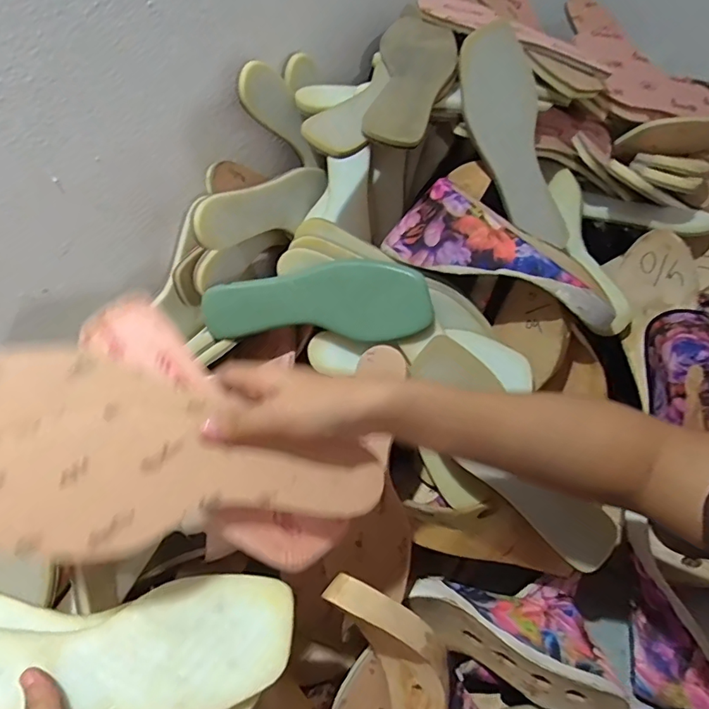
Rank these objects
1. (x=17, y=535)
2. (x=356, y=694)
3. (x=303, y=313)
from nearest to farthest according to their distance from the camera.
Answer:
(x=17, y=535) < (x=356, y=694) < (x=303, y=313)

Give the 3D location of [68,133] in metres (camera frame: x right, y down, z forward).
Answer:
(-0.237, -0.183, 0.410)

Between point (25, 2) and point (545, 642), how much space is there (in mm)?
631

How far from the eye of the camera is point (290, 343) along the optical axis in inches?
22.59

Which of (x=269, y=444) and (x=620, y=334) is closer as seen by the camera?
(x=269, y=444)

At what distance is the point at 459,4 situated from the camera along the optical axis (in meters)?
0.585

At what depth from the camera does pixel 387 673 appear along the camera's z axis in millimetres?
418

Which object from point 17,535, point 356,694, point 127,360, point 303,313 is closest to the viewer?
point 17,535

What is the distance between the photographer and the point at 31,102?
381 mm

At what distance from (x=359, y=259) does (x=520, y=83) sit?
25.7 cm

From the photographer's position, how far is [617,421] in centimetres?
33.5

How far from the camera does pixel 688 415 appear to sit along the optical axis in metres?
0.458

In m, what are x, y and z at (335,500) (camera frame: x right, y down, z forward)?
(-0.013, 0.100, 0.339)

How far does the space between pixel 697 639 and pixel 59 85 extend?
718mm

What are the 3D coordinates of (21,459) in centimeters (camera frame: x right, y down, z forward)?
(-19.3, 6.1, 28.7)

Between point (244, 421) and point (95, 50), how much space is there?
331 millimetres

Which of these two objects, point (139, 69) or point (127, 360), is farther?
point (139, 69)

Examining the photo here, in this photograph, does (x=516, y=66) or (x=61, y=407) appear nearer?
(x=61, y=407)

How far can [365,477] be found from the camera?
351 mm

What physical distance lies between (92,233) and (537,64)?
19.80 inches

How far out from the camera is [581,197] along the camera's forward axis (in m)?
0.602

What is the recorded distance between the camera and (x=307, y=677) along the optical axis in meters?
0.490

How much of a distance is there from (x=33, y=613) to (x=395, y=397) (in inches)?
10.97
